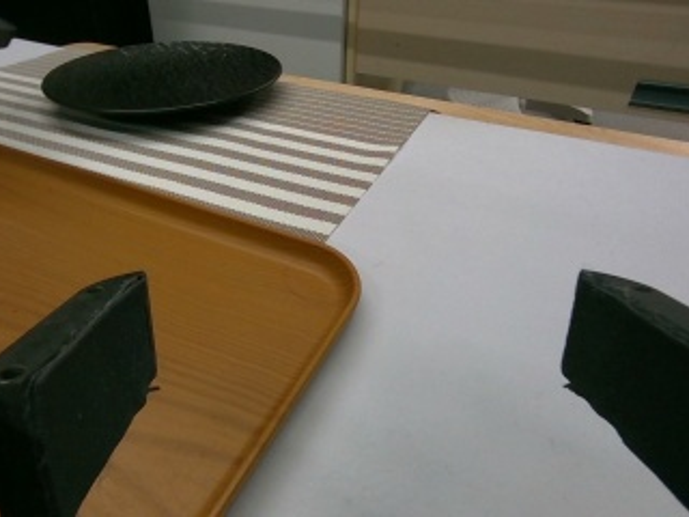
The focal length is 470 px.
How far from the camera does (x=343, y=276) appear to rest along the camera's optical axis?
218mm

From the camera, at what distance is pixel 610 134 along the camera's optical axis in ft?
1.413

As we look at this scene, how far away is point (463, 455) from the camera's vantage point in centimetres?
16.0

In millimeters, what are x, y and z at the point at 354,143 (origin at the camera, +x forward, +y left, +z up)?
(355, -7, 87)

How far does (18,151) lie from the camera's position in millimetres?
299

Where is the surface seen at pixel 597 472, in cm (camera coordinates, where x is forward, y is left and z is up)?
(15.8, -8.3, -7.0)

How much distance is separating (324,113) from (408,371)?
0.279 meters

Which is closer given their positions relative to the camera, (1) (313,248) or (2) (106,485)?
(2) (106,485)

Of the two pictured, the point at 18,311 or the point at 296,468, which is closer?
the point at 296,468

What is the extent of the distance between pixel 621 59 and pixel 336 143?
1173mm

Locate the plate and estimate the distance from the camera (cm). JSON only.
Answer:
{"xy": [164, 74], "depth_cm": 44.5}

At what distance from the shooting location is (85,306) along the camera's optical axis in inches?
2.88

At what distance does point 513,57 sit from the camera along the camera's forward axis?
1300mm

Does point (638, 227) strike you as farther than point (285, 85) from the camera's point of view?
No

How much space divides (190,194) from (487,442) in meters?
0.216

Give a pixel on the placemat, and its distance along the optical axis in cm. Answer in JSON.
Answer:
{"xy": [293, 151], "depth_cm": 33.9}

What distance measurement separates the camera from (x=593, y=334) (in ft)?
0.308

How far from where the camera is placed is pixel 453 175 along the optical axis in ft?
1.053

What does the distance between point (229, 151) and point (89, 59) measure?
0.752ft
